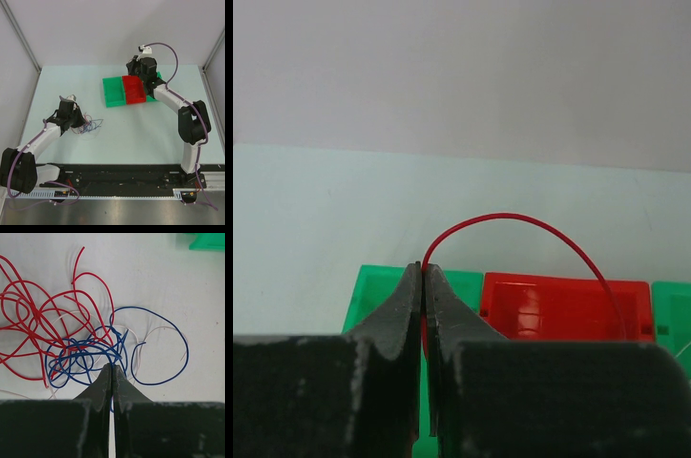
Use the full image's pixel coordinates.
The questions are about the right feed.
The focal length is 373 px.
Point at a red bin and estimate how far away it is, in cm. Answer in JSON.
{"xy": [566, 306], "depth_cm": 29.6}
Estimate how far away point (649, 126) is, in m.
0.337
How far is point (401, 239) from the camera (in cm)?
45.8
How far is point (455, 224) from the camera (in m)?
0.441
